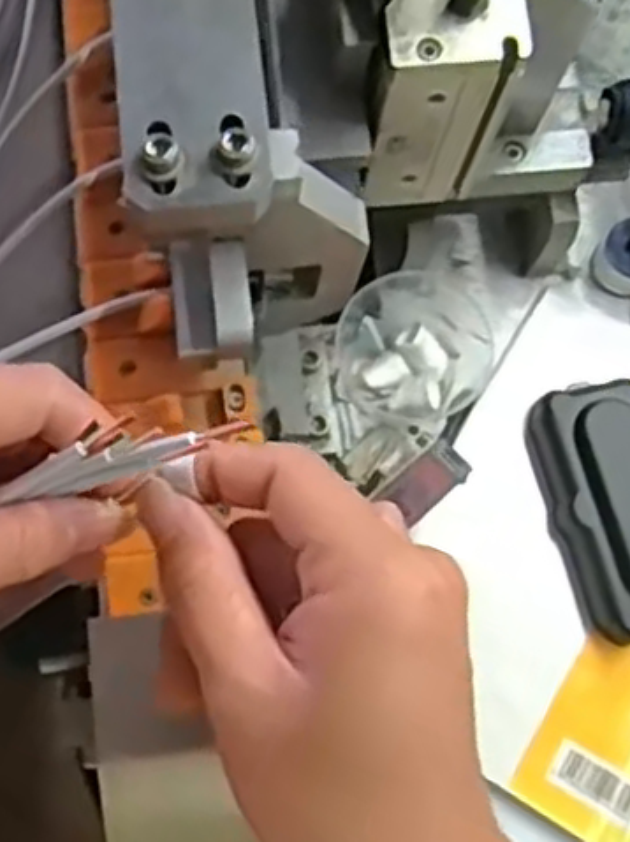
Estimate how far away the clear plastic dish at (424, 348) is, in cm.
48.5
